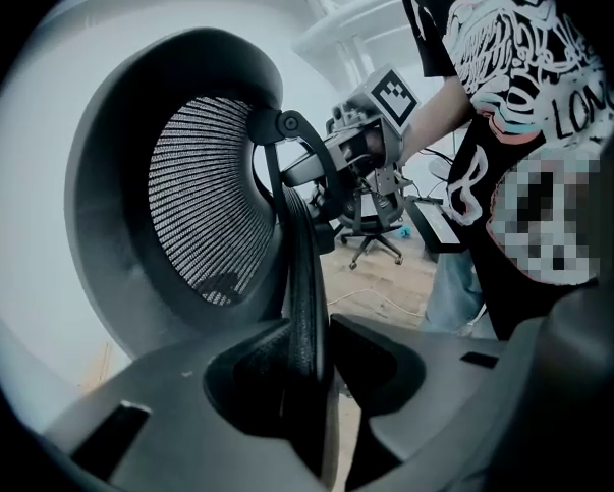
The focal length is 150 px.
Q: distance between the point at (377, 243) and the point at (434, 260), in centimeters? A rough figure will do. around 53cm
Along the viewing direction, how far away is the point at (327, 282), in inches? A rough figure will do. around 50in
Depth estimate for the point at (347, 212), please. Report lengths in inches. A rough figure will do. around 41in
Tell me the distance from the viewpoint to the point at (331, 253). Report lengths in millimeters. around 1526mm
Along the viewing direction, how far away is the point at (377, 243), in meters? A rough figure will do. around 1.39m
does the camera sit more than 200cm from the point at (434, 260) nope
